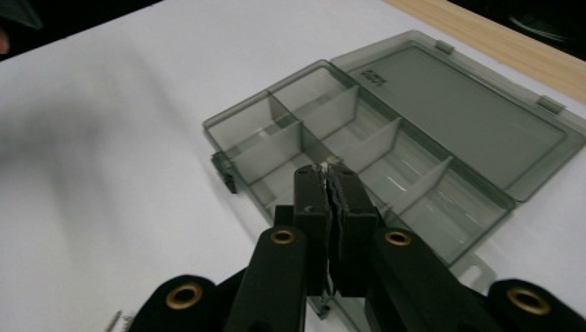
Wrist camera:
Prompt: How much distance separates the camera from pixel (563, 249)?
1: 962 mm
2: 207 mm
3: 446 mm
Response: 2: 207 mm

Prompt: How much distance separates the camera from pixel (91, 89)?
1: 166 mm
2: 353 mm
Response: 2: 353 mm

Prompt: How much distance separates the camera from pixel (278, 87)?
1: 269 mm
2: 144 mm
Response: 1: 269 mm

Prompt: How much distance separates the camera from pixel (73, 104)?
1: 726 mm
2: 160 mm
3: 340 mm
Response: 3: 340 mm

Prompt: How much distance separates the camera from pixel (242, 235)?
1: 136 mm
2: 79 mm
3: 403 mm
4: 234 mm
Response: 4: 234 mm

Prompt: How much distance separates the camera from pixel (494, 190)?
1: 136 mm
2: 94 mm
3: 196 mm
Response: 3: 196 mm

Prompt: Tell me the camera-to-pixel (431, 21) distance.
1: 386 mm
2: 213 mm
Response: 1: 386 mm

